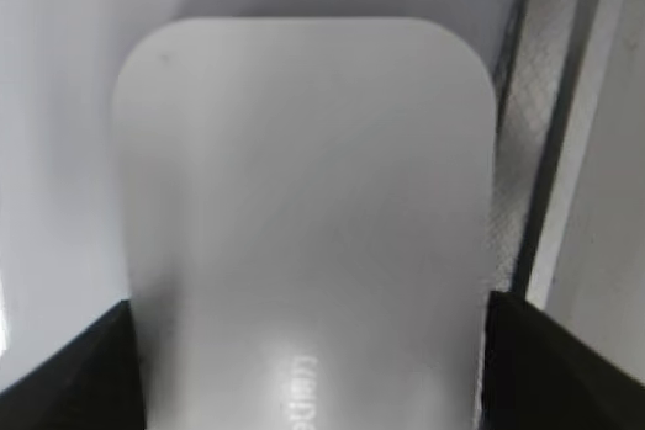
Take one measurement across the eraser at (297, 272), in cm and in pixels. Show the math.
Physical span ≈ 6.2 cm
Endpoints: (128, 272), (488, 272)
Span in the image = 488 - 128 = 360 px
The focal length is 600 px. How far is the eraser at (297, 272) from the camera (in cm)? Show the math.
Distance from the camera = focal length × physical span / span in the image = 600 × 6.2 / 360 = 10.3 cm
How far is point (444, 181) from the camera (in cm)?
9.8
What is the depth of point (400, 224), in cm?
10.0
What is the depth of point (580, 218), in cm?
15.1
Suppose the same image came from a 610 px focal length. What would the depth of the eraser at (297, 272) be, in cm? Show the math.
Distance from the camera = focal length × physical span / span in the image = 610 × 6.2 / 360 = 10.5 cm
